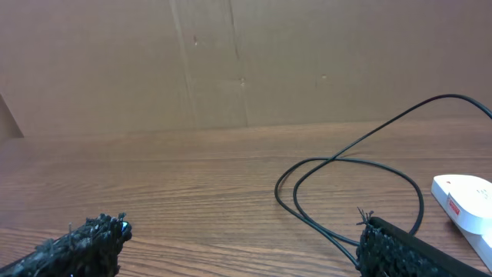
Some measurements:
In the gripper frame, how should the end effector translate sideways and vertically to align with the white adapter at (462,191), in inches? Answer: 9.5 to the right and 3.8 down
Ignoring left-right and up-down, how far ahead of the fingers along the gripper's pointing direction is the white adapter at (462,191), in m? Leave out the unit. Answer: 0.154
